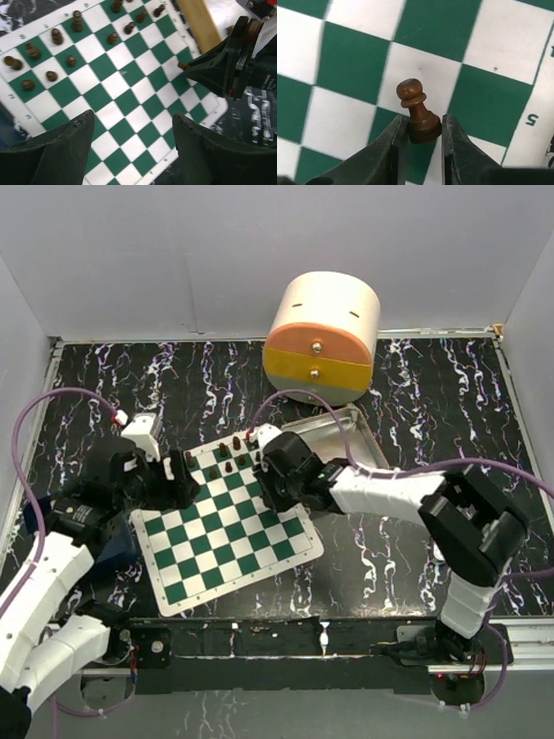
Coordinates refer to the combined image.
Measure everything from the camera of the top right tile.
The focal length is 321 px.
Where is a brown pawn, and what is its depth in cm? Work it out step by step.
Location: (414, 105)
Endpoints: (410, 79), (428, 141)
Size in pixels = sqrt((428 - 410)**2 + (141 - 79)**2) = 65 px
Actual size ~ 2.9 cm
Distance from the camera = focal length * actual size / size in pixels = 321 * 2.9 / 65 = 14.3 cm
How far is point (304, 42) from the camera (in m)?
0.171
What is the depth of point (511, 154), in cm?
17.0
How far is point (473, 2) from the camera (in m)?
0.157
